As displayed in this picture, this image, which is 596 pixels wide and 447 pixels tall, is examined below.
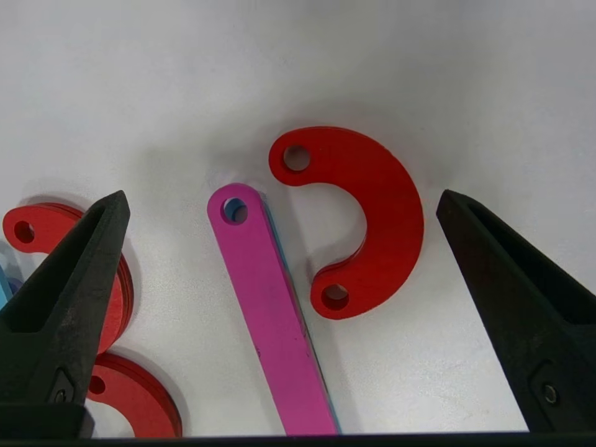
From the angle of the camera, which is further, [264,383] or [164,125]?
[264,383]

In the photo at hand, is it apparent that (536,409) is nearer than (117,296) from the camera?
Yes

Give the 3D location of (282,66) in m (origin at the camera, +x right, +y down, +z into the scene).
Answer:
(-0.005, -0.053, 0.134)

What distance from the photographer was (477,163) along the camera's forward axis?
0.443 ft

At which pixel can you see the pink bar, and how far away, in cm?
(269, 310), 14.5 cm

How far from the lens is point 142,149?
0.480 feet

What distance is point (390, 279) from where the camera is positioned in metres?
0.140

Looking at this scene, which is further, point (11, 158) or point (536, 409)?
point (11, 158)

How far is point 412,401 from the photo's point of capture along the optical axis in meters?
0.160

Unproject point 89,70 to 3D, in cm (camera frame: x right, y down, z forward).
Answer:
(-7.8, -5.7, 14.1)

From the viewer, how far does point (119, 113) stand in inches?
5.67

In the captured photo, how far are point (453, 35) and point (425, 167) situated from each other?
4.1 cm

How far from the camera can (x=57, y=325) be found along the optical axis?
2.75 inches

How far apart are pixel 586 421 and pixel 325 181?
8.7 centimetres

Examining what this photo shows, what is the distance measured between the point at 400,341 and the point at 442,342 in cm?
1.5

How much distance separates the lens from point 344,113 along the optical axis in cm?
13.5

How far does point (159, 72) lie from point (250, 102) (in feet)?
0.115

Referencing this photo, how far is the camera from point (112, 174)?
0.150 m
